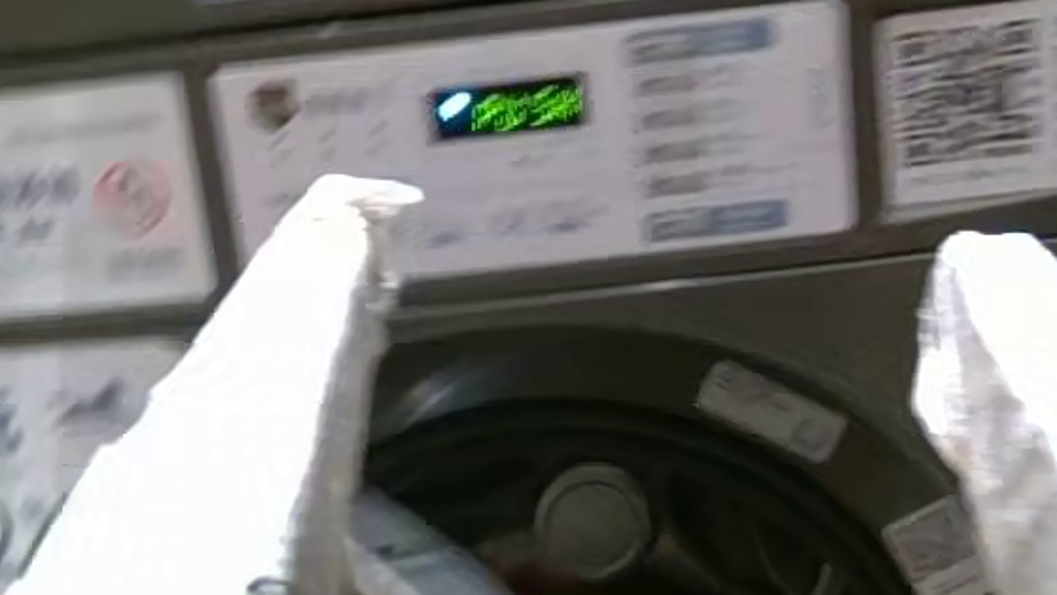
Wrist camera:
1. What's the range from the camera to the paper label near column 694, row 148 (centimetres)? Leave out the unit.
54.4
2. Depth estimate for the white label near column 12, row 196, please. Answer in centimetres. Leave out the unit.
55.7
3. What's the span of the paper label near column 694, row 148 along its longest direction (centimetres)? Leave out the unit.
27.1
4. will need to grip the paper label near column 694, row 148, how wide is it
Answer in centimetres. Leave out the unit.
10.1
